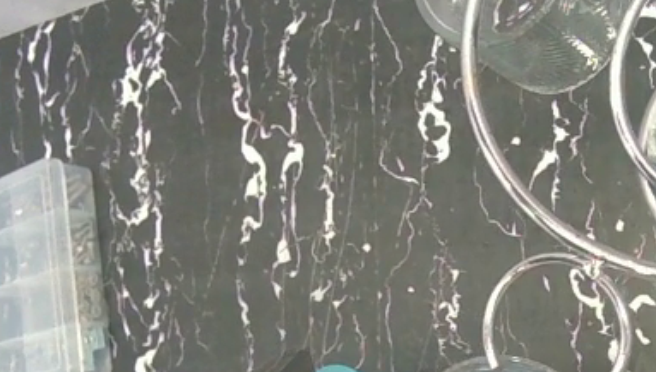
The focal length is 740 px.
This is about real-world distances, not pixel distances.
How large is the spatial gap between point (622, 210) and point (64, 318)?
0.50 metres

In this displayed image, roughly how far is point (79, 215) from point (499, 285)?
0.42 m

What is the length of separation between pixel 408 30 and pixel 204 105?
207 millimetres

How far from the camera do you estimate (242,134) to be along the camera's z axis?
63.7 centimetres

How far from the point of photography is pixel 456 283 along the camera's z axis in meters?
0.49

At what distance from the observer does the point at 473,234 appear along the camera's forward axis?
1.605 ft

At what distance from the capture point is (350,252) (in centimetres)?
55.3

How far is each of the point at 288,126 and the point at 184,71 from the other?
0.439 feet

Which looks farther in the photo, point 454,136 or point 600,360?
point 454,136

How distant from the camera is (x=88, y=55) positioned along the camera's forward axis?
30.70 inches

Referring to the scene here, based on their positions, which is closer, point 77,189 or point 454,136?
point 454,136

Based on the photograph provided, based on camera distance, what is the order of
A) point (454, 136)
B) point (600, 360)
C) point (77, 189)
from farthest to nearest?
point (77, 189) > point (454, 136) > point (600, 360)

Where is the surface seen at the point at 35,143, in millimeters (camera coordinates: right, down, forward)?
(-284, -39, 822)

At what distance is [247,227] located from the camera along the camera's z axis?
0.62m

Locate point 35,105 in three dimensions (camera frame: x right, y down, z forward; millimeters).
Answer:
(-285, -77, 828)

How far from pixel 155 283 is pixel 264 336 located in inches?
5.36

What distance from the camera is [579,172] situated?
17.59 inches

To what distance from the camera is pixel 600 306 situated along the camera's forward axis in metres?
0.43

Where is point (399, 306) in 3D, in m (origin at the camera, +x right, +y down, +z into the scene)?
(0.051, 0.084, 0.520)

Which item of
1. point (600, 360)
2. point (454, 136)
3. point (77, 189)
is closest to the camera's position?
point (600, 360)

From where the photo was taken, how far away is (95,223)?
2.439ft

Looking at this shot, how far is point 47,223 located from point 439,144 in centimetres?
39.0
